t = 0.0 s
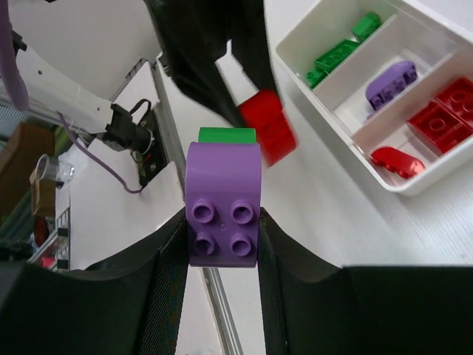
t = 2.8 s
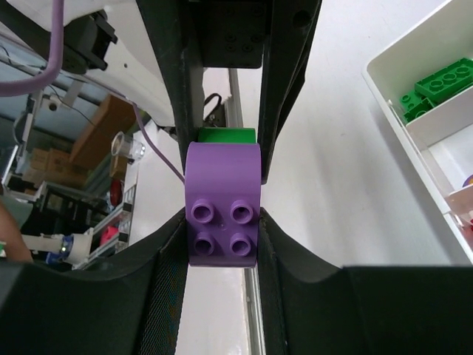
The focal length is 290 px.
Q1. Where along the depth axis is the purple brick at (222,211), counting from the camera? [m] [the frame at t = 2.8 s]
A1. The z-distance from the camera to the purple brick at (222,211) is 0.123 meters.

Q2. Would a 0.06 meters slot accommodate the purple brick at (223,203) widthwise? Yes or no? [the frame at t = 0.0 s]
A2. Yes.

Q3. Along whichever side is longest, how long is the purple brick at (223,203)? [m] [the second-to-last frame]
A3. The overall length of the purple brick at (223,203) works out to 0.056 meters.

